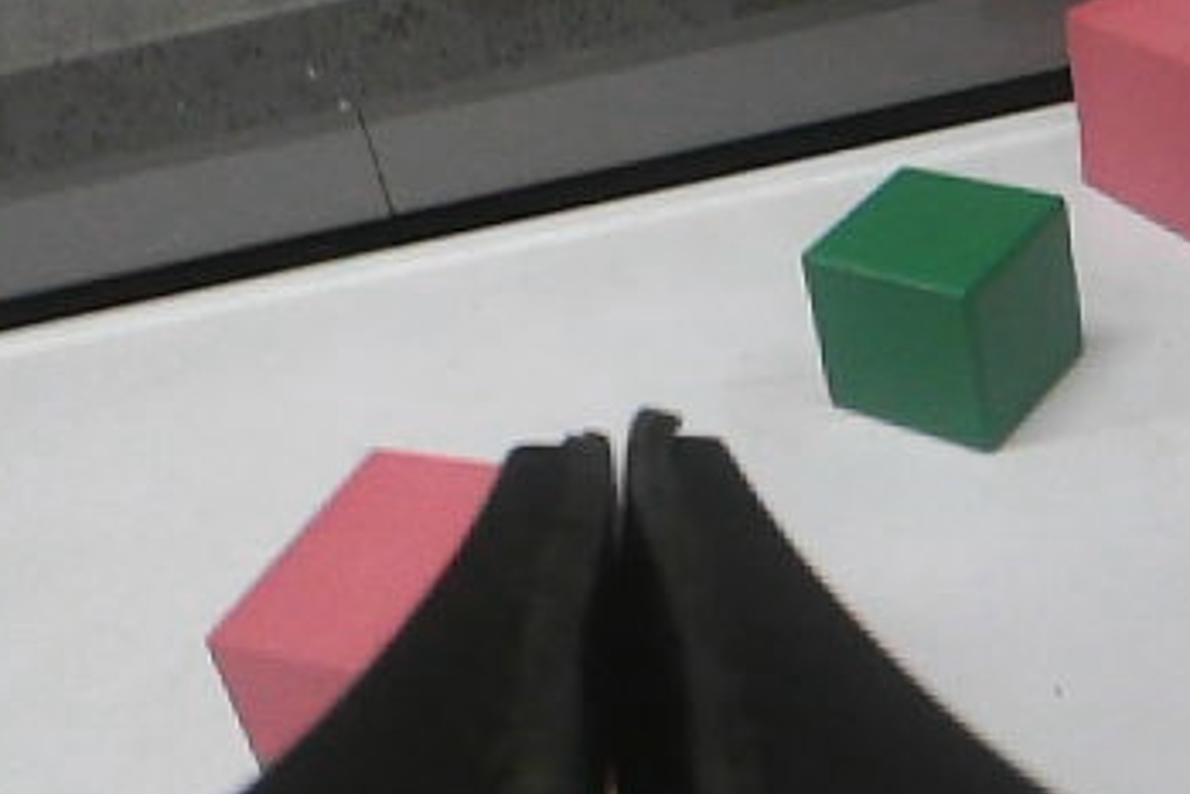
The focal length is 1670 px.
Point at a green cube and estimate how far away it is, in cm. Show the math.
Location: (939, 287)
Edge pixels: (809, 284), (1077, 331)
Size in the image = sqrt((1077 - 809)^2 + (331 - 284)^2) = 272 px
Actual size: about 7.1 cm
Distance from the camera = focal length * actual size / size in the image = 1670 * 7.1 / 272 = 43.6 cm
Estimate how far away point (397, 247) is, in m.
0.600
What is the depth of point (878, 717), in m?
0.080
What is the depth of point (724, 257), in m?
0.528
